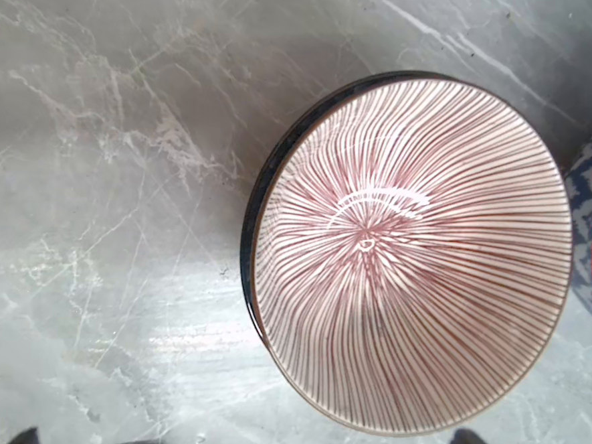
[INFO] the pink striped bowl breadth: 0.115 metres
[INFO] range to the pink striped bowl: 0.196 metres
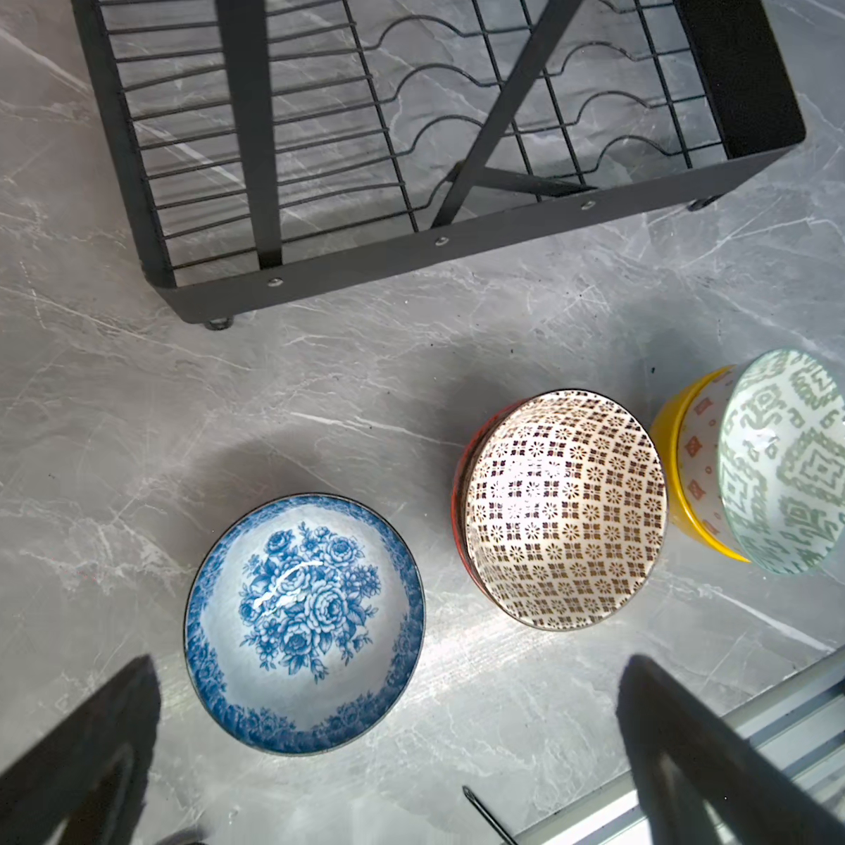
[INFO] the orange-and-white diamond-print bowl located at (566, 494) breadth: 0.111 metres
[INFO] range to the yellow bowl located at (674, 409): 0.295 metres
